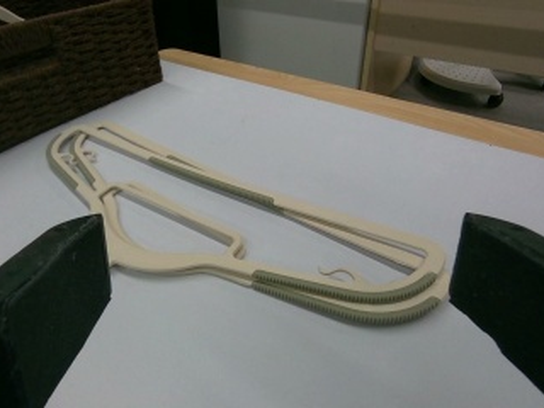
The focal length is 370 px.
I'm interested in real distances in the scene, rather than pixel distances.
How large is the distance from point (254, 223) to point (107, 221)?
0.125 metres

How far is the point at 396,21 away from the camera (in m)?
1.366

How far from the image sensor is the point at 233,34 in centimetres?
169.5

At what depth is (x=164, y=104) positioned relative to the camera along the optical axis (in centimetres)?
48.3

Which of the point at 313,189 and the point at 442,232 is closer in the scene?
the point at 442,232

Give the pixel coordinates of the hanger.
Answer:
[175, 260]

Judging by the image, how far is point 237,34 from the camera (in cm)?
168.4

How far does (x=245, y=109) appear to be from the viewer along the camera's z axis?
464 mm

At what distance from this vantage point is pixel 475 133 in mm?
433

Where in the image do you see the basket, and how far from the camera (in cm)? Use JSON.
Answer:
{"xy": [14, 84], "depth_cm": 38.0}

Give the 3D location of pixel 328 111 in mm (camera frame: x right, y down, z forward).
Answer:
(68, -112, 454)

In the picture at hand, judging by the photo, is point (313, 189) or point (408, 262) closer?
point (408, 262)

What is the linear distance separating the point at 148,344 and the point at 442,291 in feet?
0.628

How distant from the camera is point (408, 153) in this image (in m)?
0.378

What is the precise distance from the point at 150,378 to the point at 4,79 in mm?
356

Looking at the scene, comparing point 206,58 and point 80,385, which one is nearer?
point 80,385

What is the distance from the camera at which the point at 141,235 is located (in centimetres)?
29.9

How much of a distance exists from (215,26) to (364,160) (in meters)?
1.346

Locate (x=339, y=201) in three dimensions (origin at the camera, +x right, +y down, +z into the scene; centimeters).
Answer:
(5.7, -0.2, 32.5)
